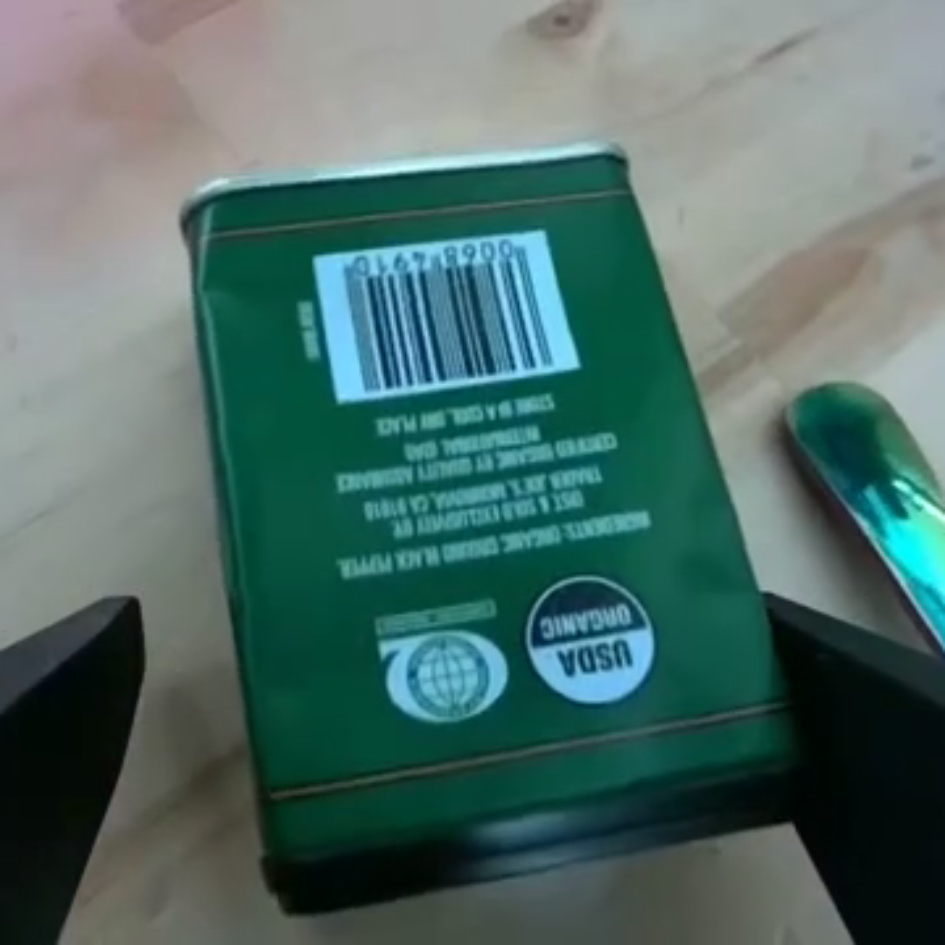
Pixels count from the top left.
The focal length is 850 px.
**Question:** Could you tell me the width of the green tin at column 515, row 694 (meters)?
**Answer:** 0.053 meters

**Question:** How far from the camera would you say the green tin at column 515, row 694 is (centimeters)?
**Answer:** 8.3 centimeters

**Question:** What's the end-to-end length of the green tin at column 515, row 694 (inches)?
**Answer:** 3.1 inches

